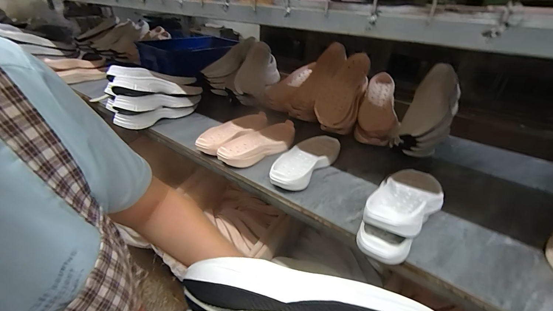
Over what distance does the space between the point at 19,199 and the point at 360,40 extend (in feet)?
7.589

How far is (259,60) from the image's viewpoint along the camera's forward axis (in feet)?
3.476

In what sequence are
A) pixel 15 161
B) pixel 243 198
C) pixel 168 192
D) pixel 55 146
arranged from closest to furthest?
pixel 15 161 → pixel 55 146 → pixel 168 192 → pixel 243 198

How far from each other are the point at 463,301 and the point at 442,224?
15.8 centimetres

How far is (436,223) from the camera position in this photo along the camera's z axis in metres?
0.537

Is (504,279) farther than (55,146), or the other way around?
(504,279)

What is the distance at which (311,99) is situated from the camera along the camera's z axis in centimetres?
85.7

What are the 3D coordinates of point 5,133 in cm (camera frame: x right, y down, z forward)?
(-18.3, -1.5, 17.7)

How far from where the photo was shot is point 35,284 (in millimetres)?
175

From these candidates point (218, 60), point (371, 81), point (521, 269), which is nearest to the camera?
point (521, 269)

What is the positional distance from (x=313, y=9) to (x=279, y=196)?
37.7 centimetres

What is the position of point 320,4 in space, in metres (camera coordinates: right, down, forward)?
(0.062, -0.214, 0.371)

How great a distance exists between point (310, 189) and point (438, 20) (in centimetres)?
41.7

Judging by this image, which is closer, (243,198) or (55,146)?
(55,146)

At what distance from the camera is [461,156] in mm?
805

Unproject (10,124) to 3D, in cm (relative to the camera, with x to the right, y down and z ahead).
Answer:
(-18.3, -2.1, 18.0)

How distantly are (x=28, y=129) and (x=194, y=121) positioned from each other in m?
0.755

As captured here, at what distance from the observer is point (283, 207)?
59.5 centimetres

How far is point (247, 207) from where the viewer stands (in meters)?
1.311

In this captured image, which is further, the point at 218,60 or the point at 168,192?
the point at 218,60

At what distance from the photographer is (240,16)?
47.1cm

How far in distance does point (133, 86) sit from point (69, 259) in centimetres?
69.0

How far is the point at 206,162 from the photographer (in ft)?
2.379
